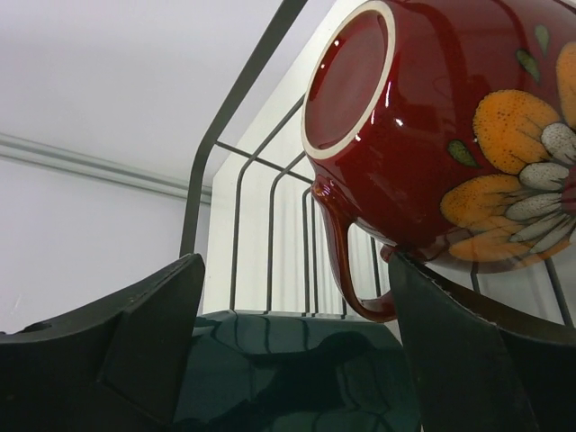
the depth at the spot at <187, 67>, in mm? About 449 mm.
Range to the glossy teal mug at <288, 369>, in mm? Close to 137 mm.
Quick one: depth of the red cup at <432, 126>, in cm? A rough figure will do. The depth is 10 cm.
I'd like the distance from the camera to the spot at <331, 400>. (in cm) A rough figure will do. I'd say 14 cm.
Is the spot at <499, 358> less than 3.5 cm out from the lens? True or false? false
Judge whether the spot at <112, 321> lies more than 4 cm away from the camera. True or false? true
